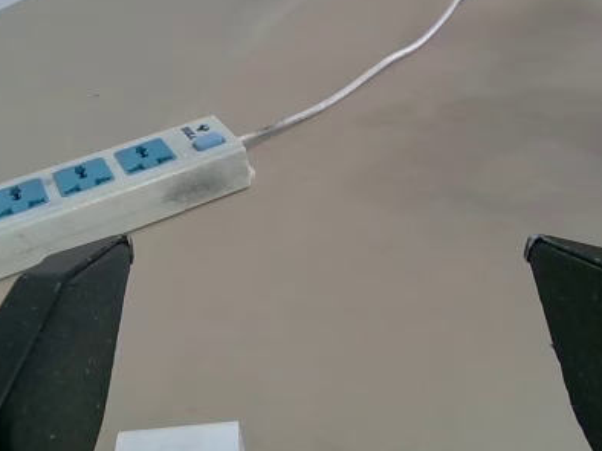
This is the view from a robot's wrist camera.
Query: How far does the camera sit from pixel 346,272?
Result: 34.3 centimeters.
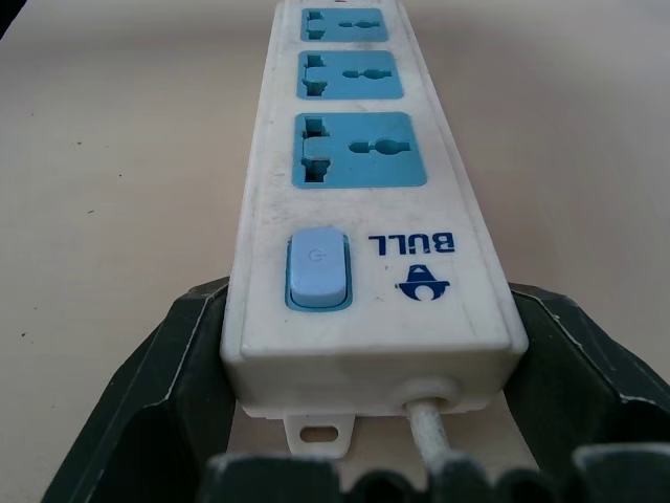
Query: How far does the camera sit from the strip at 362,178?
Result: 9.6 centimeters.
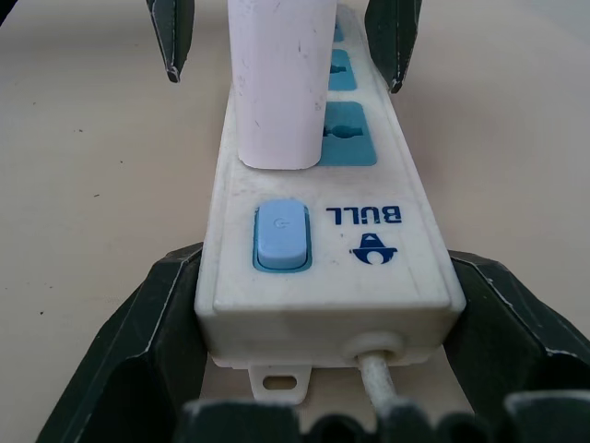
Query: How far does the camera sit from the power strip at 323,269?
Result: 7.7 centimeters.
